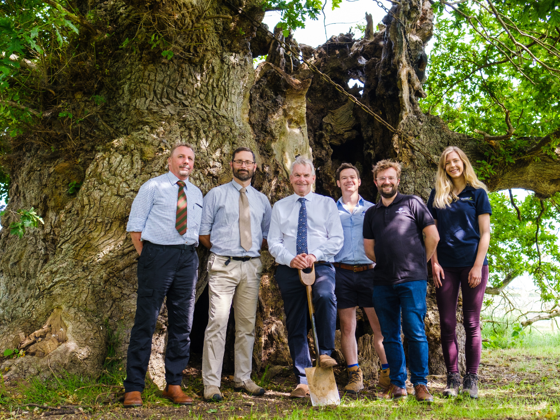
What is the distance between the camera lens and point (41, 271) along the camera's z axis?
4478 mm

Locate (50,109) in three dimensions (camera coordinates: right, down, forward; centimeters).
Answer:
(-280, -124, 553)

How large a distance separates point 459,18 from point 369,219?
16.3 ft

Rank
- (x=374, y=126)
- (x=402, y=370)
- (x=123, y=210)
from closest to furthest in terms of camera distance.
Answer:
(x=402, y=370) → (x=123, y=210) → (x=374, y=126)

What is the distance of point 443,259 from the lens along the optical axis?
3.92m

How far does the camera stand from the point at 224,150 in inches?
200

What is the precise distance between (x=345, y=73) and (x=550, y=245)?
5.95 meters

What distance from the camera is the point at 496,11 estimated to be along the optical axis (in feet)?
14.6

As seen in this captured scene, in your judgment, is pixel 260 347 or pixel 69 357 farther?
pixel 260 347

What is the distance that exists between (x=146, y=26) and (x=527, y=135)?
5330 mm

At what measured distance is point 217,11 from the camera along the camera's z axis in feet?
18.4

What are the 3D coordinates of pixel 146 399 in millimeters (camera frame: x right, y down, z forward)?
(-1103, 1575, 3700)

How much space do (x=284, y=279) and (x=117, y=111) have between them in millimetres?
3024

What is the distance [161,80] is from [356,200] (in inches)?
108

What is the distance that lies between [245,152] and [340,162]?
3259 millimetres

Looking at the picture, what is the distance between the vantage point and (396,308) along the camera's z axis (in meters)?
3.76

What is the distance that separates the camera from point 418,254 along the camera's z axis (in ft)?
12.2

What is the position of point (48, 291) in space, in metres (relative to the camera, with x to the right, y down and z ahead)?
(-2.20, 0.78, 4.29)

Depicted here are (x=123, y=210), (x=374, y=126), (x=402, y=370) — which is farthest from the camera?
(x=374, y=126)

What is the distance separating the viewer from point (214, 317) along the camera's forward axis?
400 centimetres

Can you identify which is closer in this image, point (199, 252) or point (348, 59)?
point (199, 252)

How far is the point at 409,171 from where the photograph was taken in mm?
6220

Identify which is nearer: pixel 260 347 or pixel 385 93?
pixel 260 347
